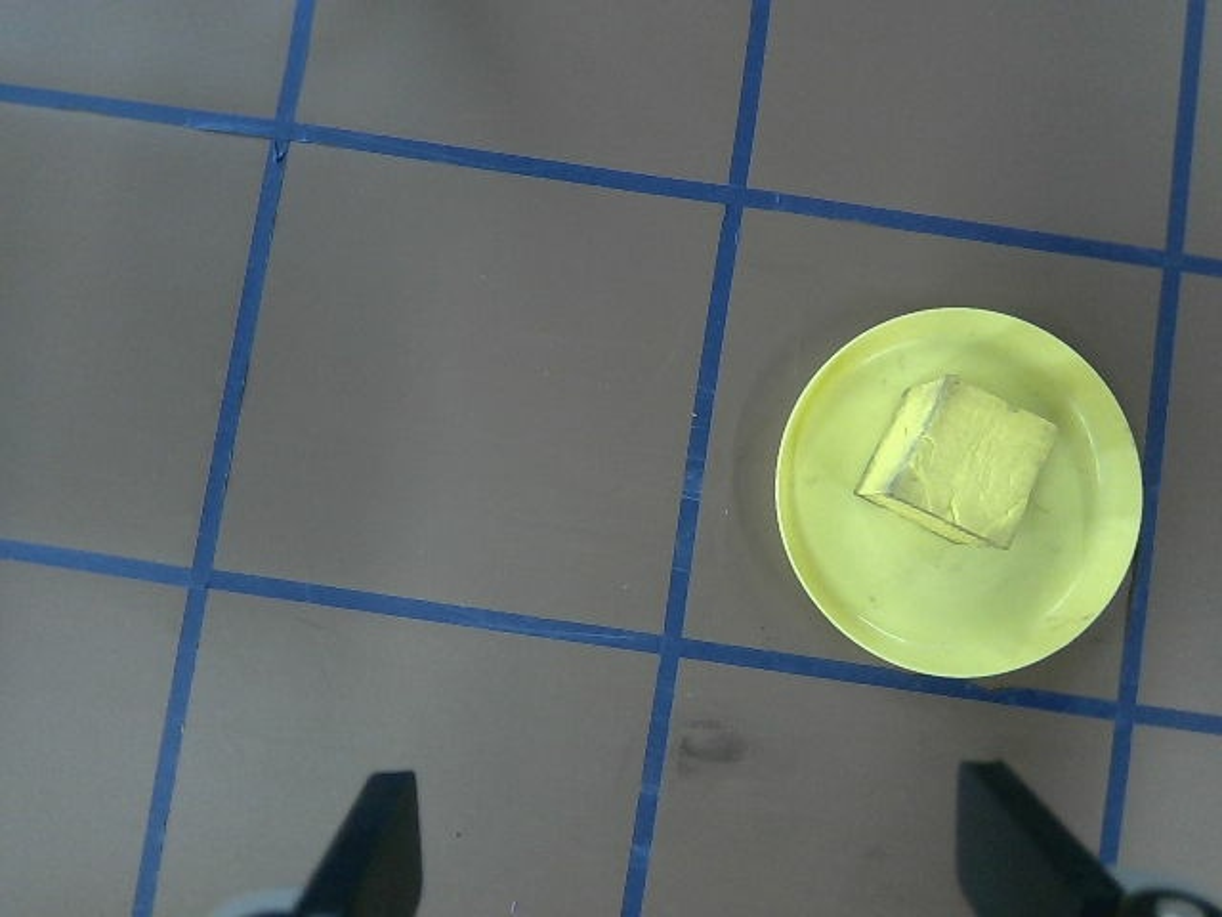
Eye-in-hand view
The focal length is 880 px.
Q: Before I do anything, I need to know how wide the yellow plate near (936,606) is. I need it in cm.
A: 18.4 centimetres
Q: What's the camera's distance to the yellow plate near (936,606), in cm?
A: 44.9 centimetres
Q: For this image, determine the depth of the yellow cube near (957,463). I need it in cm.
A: 39.6 centimetres
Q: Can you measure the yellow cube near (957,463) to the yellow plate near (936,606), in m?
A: 0.091 metres
